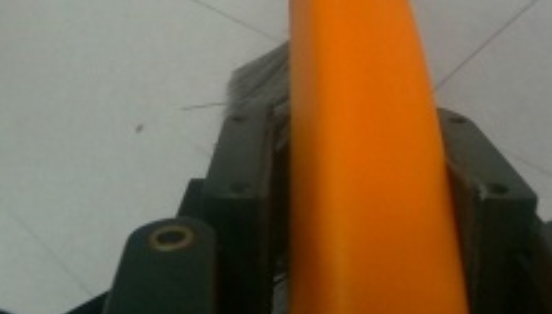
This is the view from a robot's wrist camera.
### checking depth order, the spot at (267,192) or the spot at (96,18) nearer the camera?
the spot at (267,192)

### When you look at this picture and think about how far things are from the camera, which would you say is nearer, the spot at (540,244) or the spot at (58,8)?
the spot at (540,244)

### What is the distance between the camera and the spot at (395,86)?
8.9 cm

